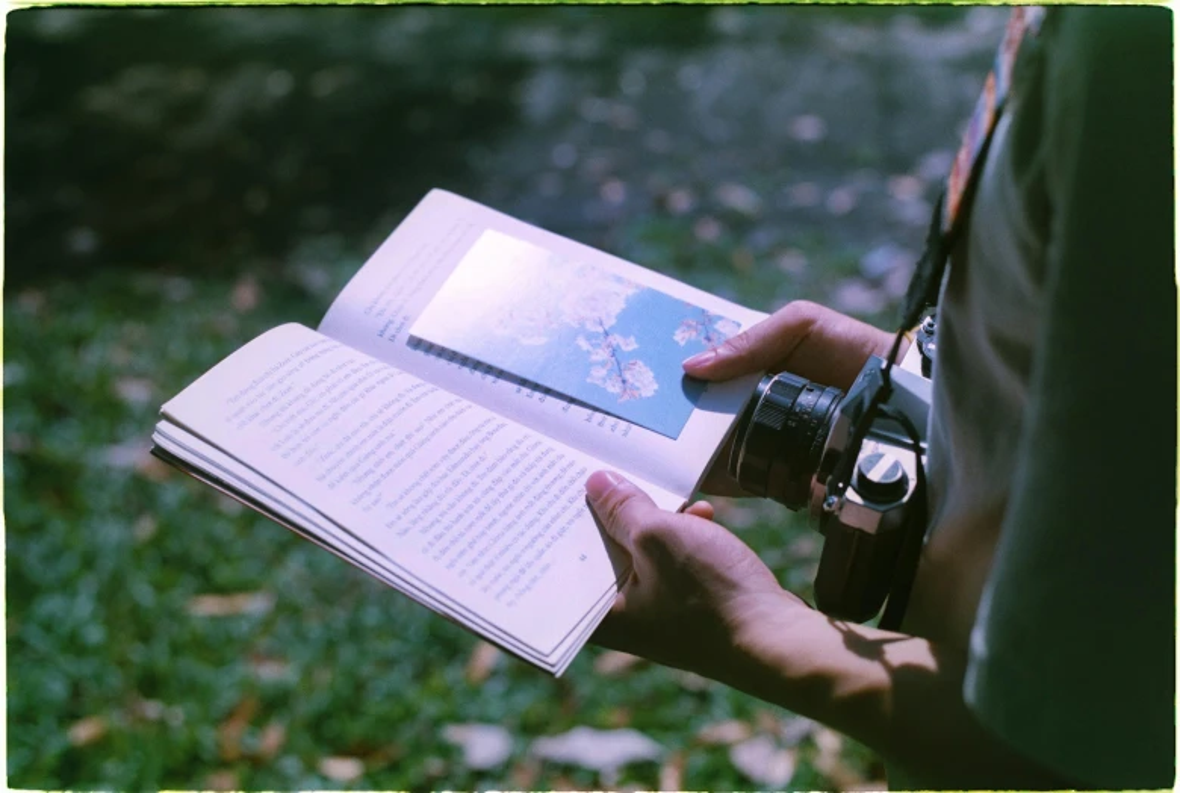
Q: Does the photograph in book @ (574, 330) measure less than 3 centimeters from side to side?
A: No
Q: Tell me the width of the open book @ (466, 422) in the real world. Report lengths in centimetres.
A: Approx. 24.6 centimeters
